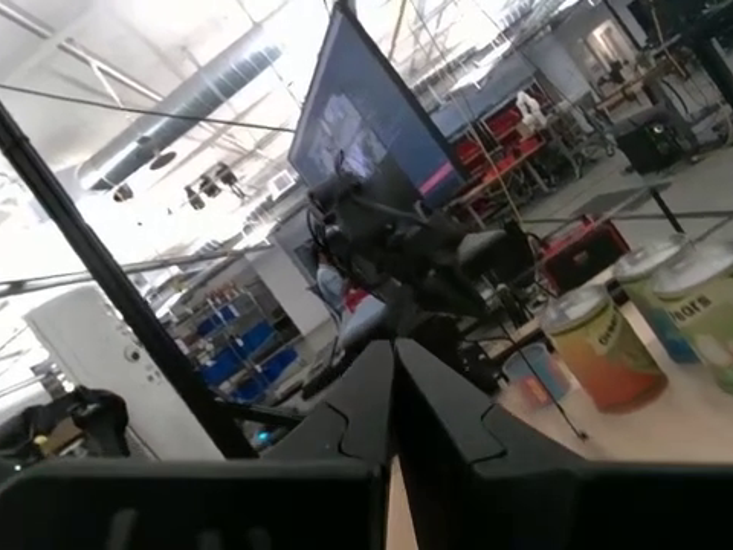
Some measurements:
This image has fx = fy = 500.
1. distance camera the spot at 501,239
Roughly 3.9 feet
2. The spot at 655,74 closer than the spot at 23,55?
No
3. Is the spot at 539,156 nearer than 20 feet to the camera or not?
Yes
4. Is the spot at 623,161 in excess of 8 feet from the lens?
Yes
5. Give me the depth of the spot at 399,524.
Roughly 2.0 feet
6. distance from camera to the spot at 669,162?
Roughly 15.3 feet
7. Measure the spot at 501,239 to the spot at 399,524, straight line.
Roughly 2.5 feet
